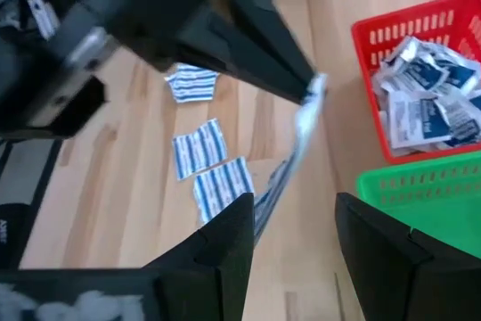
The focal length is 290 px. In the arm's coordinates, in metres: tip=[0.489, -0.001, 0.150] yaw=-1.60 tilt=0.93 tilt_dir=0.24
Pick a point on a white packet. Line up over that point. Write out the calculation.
White packet: pixel (419, 123)
Where the gripper would land: (349, 270)
Gap right in the picture ~ 0.069 m
Gap up in the picture ~ 0.095 m
Picture right, in the arm's axes = (cos(yaw), sin(yaw)) = (cos(-1.60), sin(-1.60)) = (-0.029, -1.000)
Picture up, in the arm's axes = (-sin(yaw), cos(yaw)) = (1.000, -0.029)
Move = gap right * picture right + gap up * picture up = 0.069 * (-0.029, -1.000) + 0.095 * (1.000, -0.029) = (0.093, -0.072) m
Goal = tip + move = (0.489, -0.001) + (0.093, -0.072) = (0.582, -0.073) m
Length of the move = sqrt(0.093**2 + (-0.072)**2) = 0.118 m
Lined up before the move (within 0.02 m)? 0.118 >= 0.02, so no
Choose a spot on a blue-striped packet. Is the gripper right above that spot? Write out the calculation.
Blue-striped packet: pixel (199, 147)
Where the gripper would land: (349, 270)
Gap right in the picture ~ -0.152 m
Gap up in the picture ~ 0.141 m
Picture right, in the arm's axes = (cos(yaw), sin(yaw)) = (cos(-1.60), sin(-1.60)) = (-0.029, -1.000)
Picture up, in the arm's axes = (-sin(yaw), cos(yaw)) = (1.000, -0.029)
Move = gap right * picture right + gap up * picture up = -0.152 * (-0.029, -1.000) + 0.141 * (1.000, -0.029) = (0.145, 0.148) m
Goal = tip + move = (0.489, -0.001) + (0.145, 0.148) = (0.634, 0.147) m
Length of the move = sqrt(0.145**2 + 0.148**2) = 0.207 m
Lined up (within 0.02 m)? 0.207 >= 0.02, so no
